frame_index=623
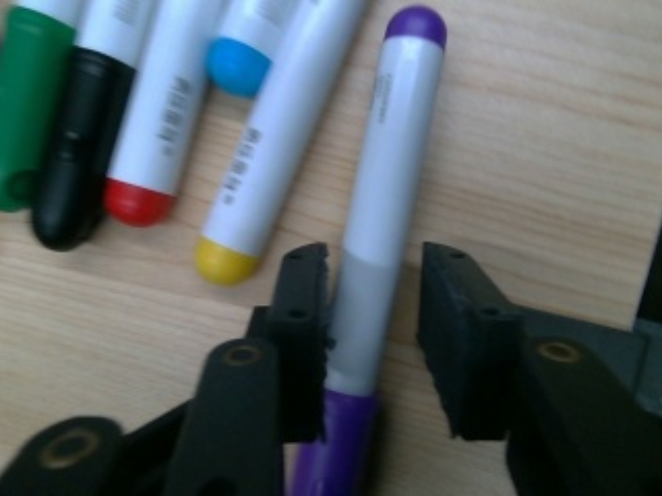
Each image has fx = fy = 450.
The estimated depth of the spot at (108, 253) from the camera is 0.12 m.
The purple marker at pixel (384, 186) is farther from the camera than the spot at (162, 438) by 0.04 m.
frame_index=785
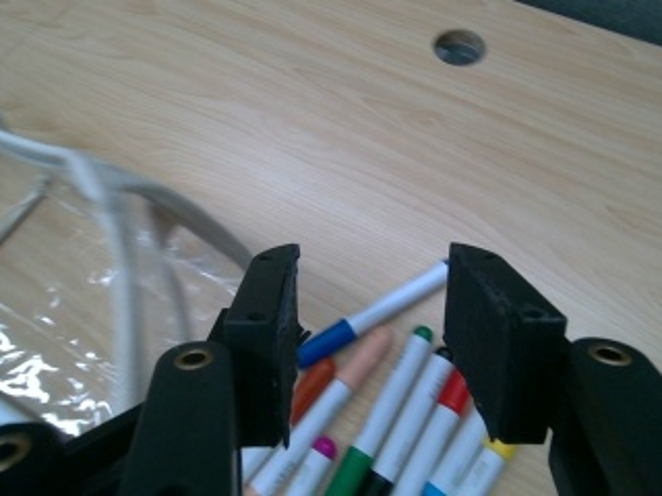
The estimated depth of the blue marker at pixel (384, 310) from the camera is 0.30 m.
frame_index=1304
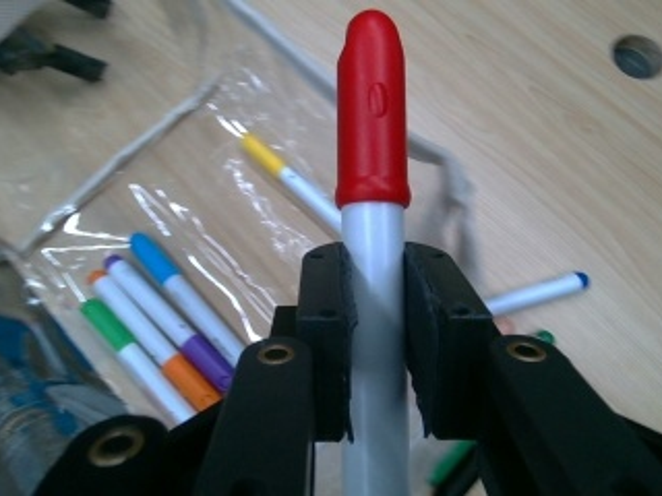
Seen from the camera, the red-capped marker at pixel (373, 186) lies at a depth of 0.10 m.
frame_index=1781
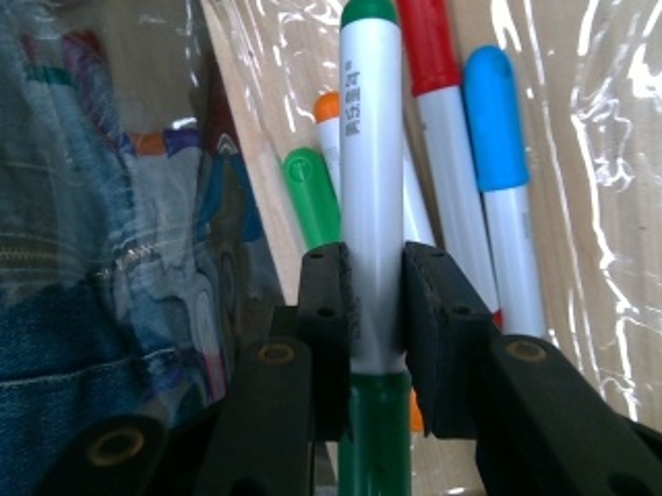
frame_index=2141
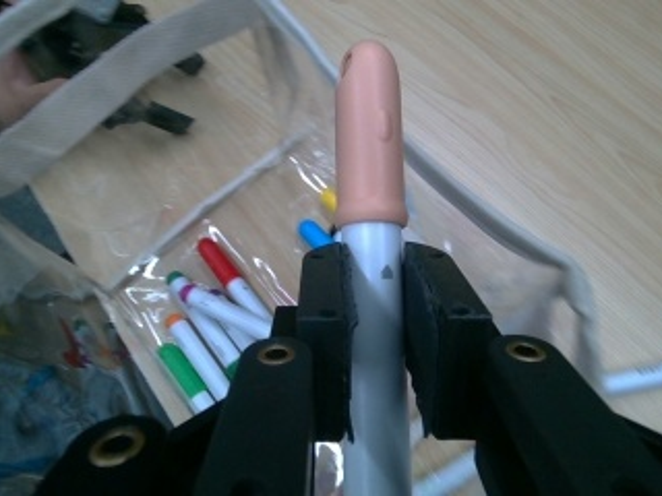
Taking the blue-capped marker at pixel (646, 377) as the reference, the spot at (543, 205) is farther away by 0.06 m.
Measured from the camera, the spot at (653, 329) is 0.32 m away.
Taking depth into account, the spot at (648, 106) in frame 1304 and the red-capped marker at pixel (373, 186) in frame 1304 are 0.41 m apart.
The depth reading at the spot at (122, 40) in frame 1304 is 0.40 m.
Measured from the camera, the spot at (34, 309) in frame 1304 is 0.33 m away.
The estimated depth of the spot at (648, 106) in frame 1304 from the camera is 0.39 m.
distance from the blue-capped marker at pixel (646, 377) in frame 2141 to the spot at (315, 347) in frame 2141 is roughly 0.32 m
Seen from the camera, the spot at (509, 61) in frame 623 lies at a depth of 0.11 m.
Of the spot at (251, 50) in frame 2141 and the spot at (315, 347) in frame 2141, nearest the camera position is the spot at (315, 347) in frame 2141.
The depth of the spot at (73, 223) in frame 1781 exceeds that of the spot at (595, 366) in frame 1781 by 0.04 m.
